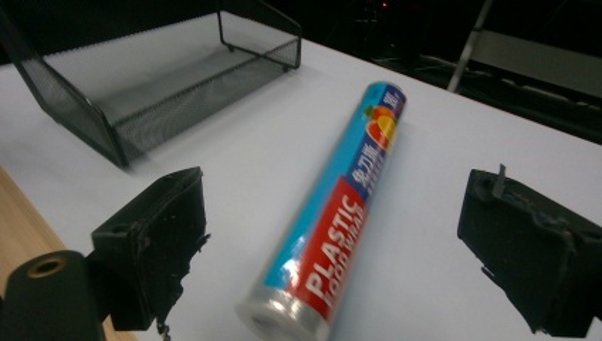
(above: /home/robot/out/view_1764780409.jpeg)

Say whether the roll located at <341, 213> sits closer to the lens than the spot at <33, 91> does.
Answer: yes
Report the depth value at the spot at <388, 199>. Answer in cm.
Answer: about 31.6 centimeters
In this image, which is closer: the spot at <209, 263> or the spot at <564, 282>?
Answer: the spot at <564, 282>
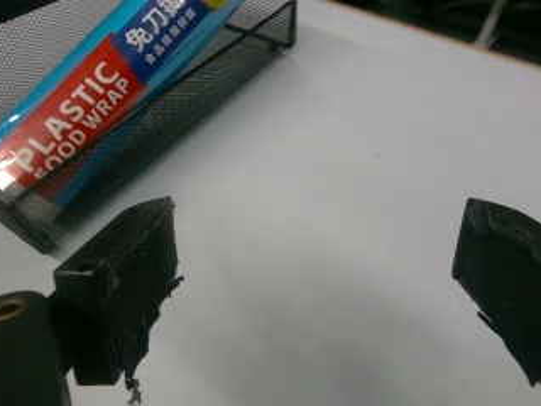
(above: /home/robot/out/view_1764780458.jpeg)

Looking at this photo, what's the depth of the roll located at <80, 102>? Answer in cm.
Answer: about 22.8 centimeters
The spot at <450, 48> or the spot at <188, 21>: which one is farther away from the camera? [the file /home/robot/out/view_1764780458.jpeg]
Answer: the spot at <450, 48>
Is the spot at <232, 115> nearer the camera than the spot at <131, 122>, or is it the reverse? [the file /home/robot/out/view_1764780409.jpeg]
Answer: the spot at <131, 122>
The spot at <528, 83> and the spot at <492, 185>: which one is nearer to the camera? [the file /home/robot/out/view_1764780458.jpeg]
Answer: the spot at <492, 185>
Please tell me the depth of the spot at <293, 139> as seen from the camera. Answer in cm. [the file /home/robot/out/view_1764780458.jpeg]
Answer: about 31.7 centimeters
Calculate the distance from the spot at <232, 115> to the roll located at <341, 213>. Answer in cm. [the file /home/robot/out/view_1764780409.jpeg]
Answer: about 24.2 centimeters
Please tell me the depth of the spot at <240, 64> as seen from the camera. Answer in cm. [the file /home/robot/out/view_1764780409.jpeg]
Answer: about 38.6 centimeters
